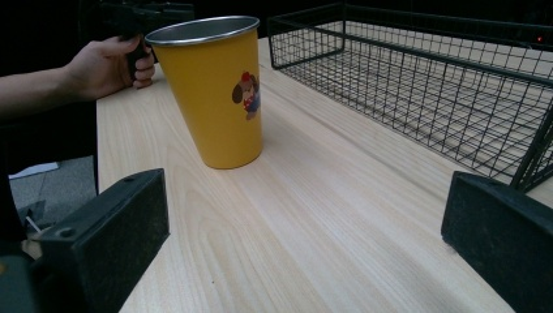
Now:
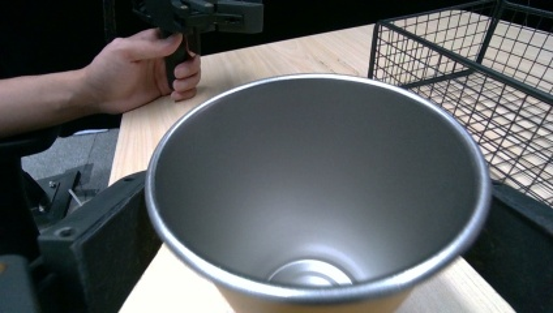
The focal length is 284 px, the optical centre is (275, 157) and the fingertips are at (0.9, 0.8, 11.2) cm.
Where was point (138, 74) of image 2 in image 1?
[108, 68]
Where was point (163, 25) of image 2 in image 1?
[128, 27]
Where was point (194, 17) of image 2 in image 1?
[149, 19]
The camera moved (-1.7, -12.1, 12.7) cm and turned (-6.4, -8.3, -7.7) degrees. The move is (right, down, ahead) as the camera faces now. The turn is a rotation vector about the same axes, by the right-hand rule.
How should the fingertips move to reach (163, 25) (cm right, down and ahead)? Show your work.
Same point in image 1: (128, 27)
Lens distortion: small
Corrected for the turn = (128, 27) rotated by (6.4, 8.3, 7.7) degrees = (190, -21)
Parallax in y = -21 − 25 = -46 px
Pixels from centre = -21 − 157 = -178 px
Depth = (focal length × move down − pixels from centre × move ahead) ÷ parallax = (284 × (-12.1) − (-178) × 12.7) ÷ (-46) = (-3436.4 − (-2260.6)) ÷ (-46) = -1175.8 ÷ (-46) = 25.6 cm
Right of the camera ≈ -10.2 cm
Down from the camera ≈ -12.1 cm
From the fingertips = (right, down, depth) − fingertips = (-10.2, -12.1, 25.6) − (0.9, 0.8, 11.2) = (-11.1, -12.9, 14.4) cm
If I closed now, would that point be between the fingertips? no
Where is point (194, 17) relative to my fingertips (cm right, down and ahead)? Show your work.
Same point in image 1: (149, 19)
Lens distortion: small
Corrected for the turn = (149, 19) rotated by (6.4, 8.3, 7.7) degrees = (211, -28)
Parallax in y = -28 − 17 = -45 px
Pixels from centre = -28 − 157 = -185 px
Depth = (focal length × move down − pixels from centre × move ahead) ÷ parallax = (284 × (-12.1) − (-185) × 12.7) ÷ (-45) = (-3436.4 − (-2349.5)) ÷ (-45) = -1086.9 ÷ (-45) = 24.2 cm
Right of the camera = (x − centre x) × depth ÷ focal length = (194 − 275) × 24.2 ÷ 284 = -6.9 cm
Down from the camera = (y − centre y) × depth ÷ focal length = (17 − 157) × 24.2 ÷ 284 = -11.9 cm
From the fingertips = (right, down, depth) − fingertips = (-6.9, -11.9, 24.2) − (0.9, 0.8, 11.2) = (-7.8, -12.7, 13.0) cm
If I closed now, would that point be between the fingertips? no
